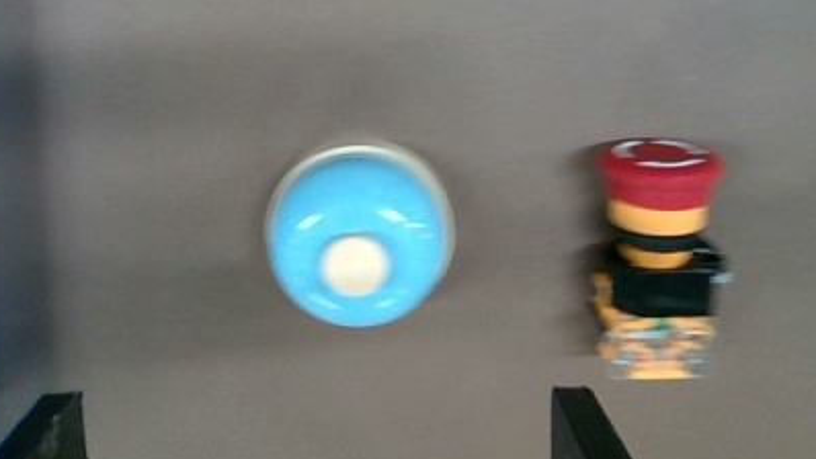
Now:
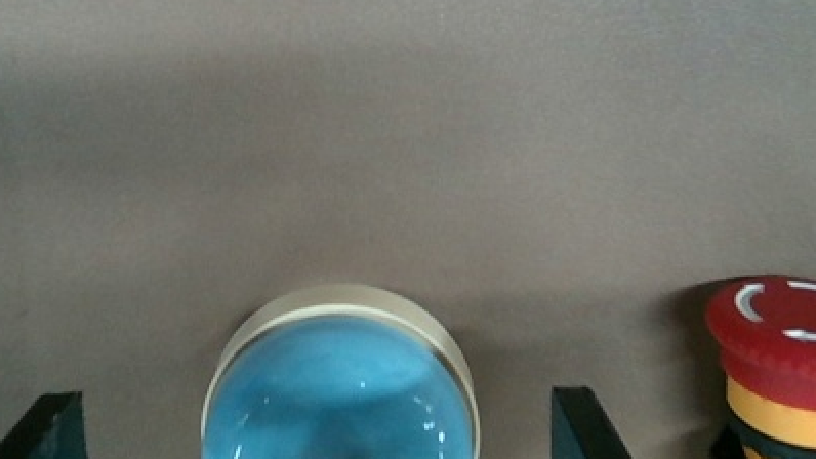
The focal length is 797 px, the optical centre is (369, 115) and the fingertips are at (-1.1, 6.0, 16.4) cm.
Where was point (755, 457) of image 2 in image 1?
[629, 249]
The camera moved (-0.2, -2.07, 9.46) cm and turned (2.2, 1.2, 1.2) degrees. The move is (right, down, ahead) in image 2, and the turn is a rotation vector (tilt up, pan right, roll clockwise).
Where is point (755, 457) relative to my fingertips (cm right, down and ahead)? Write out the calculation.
In image 1: (629, 249)
Lens distortion: small
Corrected for the turn = (629, 249) rotated by (-2.2, -1.2, -1.2) degrees = (615, 274)
Shift in y = 274 - 457 = -183 px
Pixels from centre = 274 - 115 = 159 px
Depth = (focal length * move down - pixels from centre * move ahead) / shift = (797 * (-2.07) - 159 * 9.46) / (-183) = (-1649.79 - 1504.14) / (-183) = -3153.93 / (-183) = 17.2 cm
Right of the camera = (x - centre x) * depth / focal length = (755 - 369) * 17.2 / 797 = 8.3 cm
Down from the camera = (y - centre y) * depth / focal length = (457 - 115) * 17.2 / 797 = 7.4 cm
From the fingertips = (right, down, depth) - fingertips = (8.3, 7.4, 17.2) - (-1.1, 6.0, 16.4) = (9.4, 1.4, 0.8) cm
Between the fingers? no
